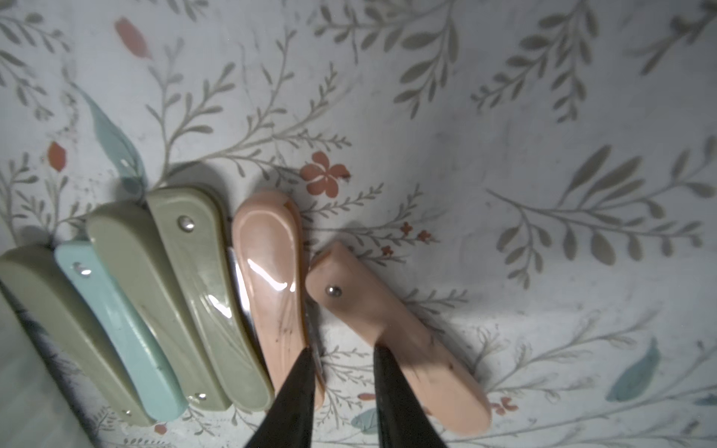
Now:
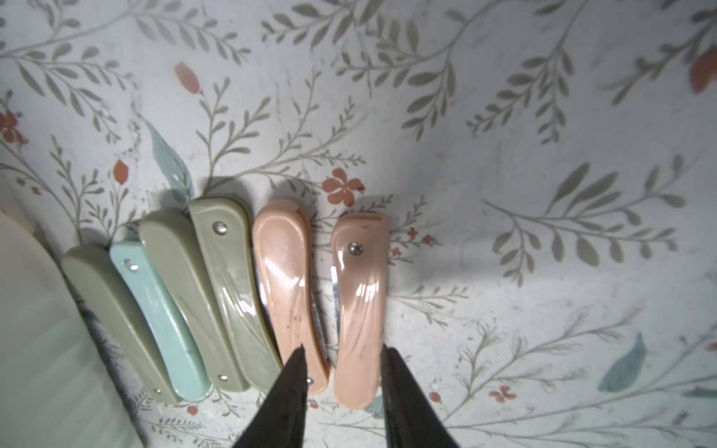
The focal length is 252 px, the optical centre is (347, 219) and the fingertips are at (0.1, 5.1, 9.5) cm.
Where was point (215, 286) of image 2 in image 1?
[185, 292]
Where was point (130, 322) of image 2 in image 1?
[87, 335]
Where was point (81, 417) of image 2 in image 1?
[23, 445]
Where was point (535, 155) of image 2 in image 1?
[549, 136]
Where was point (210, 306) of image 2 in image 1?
[180, 315]
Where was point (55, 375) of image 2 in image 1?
out of view
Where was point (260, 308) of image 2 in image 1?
[241, 318]
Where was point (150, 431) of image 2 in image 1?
out of view
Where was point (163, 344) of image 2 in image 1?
[129, 360]
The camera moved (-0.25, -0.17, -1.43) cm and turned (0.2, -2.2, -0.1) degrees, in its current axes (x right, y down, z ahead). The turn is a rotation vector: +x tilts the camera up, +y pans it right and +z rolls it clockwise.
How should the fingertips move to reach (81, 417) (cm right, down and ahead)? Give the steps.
In image 1: (23, 445)
Lens distortion: small
Corrected for the turn = (23, 445) rotated by (-0.2, 2.2, 0.1) degrees = (46, 435)
Parallax in x = 46 − 81 = -35 px
Pixels from centre = 46 − 347 = -301 px
Depth = (focal length × move right − pixels from centre × move ahead) ÷ parallax = (252 × (-0.25) − (-301) × (-1.43)) ÷ (-35) = (-63 − 430.43) ÷ (-35) = -493.43 ÷ (-35) = 14.1 cm
Right of the camera ≈ -14.9 cm
Down from the camera ≈ 10.4 cm
Offset = (right, down, depth) − fingertips = (-14.9, 10.4, 14.1) − (0.1, 5.1, 9.5) = (-15.0, 5.3, 4.6) cm
Would closing now pinch that exact spot? no
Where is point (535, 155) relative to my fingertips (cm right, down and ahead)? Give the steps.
In image 1: (549, 136)
Lens distortion: small
Corrected for the turn = (549, 136) rotated by (-0.2, 2.2, 0.1) degrees = (565, 135)
Parallax in x = 565 − 535 = 30 px
Pixels from centre = 565 − 347 = 218 px
Depth = (focal length × move right − pixels from centre × move ahead) ÷ parallax = (252 × (-0.25) − 218 × (-1.43)) ÷ 30 = (-63 − (-311.74)) ÷ 30 = 248.74 ÷ 30 = 8.3 cm
Right of the camera = (x − centre x) × depth ÷ focal length = (535 − 347) × 8.3 ÷ 252 = 6.2 cm
Down from the camera = (y − centre y) × depth ÷ focal length = (155 − 219) × 8.3 ÷ 252 = -2.1 cm
Offset = (right, down, depth) − fingertips = (6.2, -2.1, 8.3) − (0.1, 5.1, 9.5) = (6.1, -7.2, -1.2) cm
Would closing now pinch that exact spot? no
